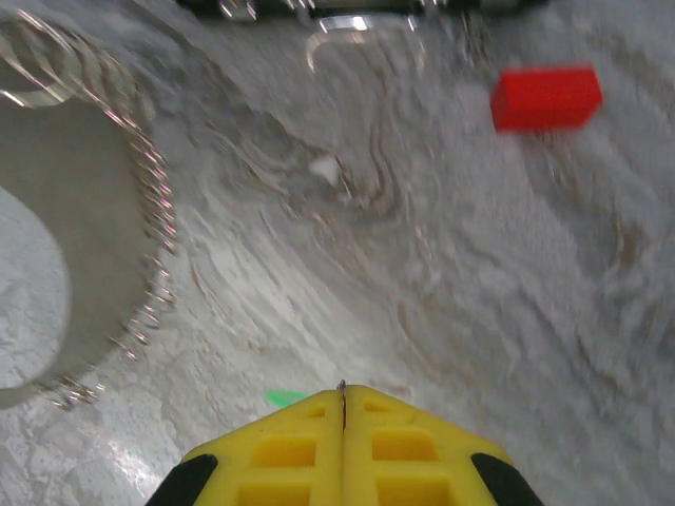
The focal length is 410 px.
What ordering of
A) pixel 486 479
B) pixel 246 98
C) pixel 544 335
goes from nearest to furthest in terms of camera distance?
1. pixel 486 479
2. pixel 544 335
3. pixel 246 98

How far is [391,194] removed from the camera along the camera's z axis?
0.903 ft

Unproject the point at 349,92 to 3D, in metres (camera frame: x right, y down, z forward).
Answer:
(0.008, -0.120, 0.306)

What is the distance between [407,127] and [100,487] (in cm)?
29.0

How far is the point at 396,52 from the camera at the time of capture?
0.317 meters

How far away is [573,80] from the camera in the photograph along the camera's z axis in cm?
26.3

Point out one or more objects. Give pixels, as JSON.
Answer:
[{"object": "green key", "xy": [282, 399]}]

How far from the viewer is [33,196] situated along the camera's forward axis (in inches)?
11.33

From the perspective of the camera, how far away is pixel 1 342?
0.829 feet

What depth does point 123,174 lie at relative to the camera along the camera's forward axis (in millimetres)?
291

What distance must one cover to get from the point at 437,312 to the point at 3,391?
26.2 cm

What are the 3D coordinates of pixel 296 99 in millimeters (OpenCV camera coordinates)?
(-31, -115, 306)

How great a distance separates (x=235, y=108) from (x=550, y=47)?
0.243 metres

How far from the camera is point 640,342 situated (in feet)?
0.771

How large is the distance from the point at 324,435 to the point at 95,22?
40.8cm

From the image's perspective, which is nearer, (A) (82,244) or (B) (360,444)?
(B) (360,444)

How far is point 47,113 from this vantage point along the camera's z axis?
0.313 metres
